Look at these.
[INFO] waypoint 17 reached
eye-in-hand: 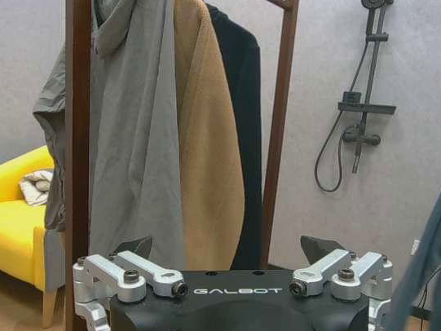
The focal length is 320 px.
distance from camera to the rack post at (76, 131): 0.64 metres.
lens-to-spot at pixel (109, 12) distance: 0.57 metres.
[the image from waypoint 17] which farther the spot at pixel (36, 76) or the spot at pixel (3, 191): The spot at pixel (36, 76).
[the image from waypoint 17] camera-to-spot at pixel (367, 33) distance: 1.69 metres.
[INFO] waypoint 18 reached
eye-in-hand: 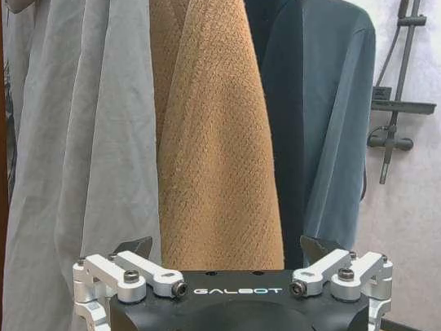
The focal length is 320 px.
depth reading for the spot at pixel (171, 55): 0.30 metres.
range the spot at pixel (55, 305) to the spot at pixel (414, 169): 1.61 metres.
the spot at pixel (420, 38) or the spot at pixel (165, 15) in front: The spot at pixel (165, 15).
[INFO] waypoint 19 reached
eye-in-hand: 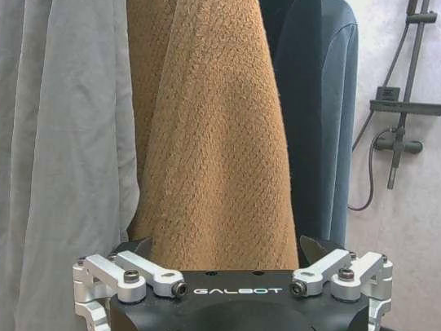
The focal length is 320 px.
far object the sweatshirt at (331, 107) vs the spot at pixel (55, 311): The sweatshirt at (331, 107).
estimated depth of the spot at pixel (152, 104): 0.23 metres.
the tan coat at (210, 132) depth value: 0.21 metres.
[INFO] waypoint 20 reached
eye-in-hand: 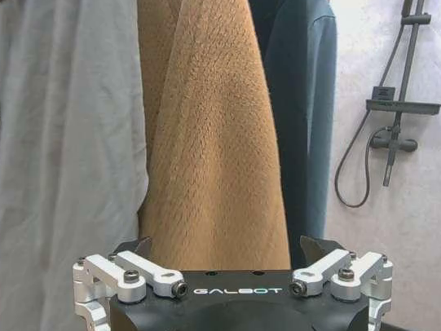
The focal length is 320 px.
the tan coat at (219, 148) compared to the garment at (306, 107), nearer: The tan coat.
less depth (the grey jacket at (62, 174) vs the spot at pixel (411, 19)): The grey jacket at (62, 174).
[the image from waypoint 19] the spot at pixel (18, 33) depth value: 0.21 metres.
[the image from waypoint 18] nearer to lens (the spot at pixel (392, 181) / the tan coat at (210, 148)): The tan coat at (210, 148).
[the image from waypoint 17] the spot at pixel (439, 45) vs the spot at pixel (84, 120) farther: The spot at pixel (439, 45).
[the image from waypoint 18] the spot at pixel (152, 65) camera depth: 0.30 metres.
